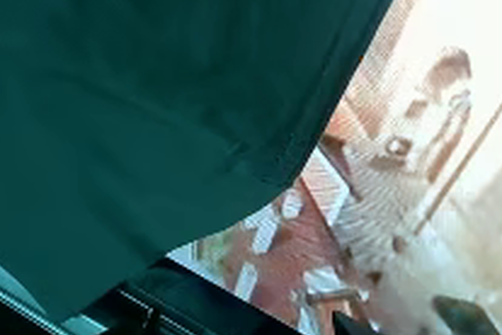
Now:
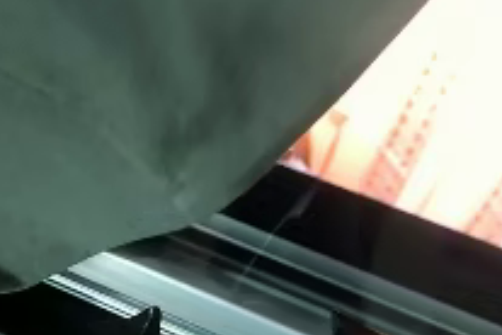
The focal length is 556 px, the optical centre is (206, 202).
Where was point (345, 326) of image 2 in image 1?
on the gripper
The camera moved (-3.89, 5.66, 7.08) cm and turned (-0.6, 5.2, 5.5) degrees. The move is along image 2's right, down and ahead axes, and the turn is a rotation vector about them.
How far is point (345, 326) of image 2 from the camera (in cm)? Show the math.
In image 1: it moves with the camera, so can't triangulate
Depth by eye ~ 17.5 cm
